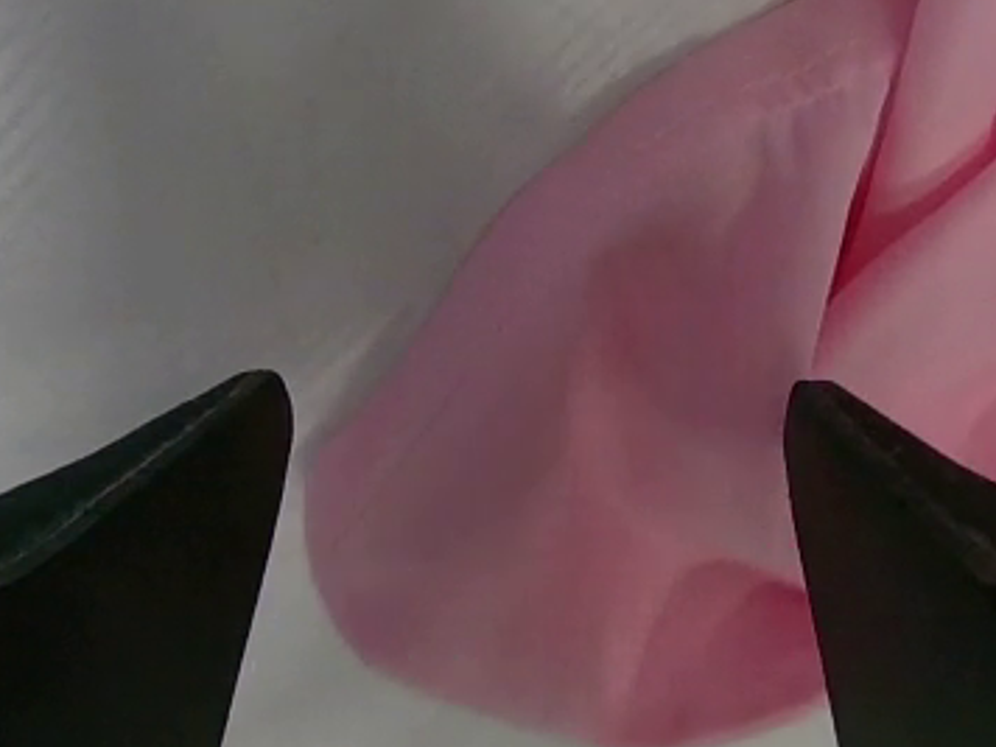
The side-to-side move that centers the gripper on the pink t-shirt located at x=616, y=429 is 12mm to the right.
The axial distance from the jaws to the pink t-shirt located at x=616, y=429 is 12mm.
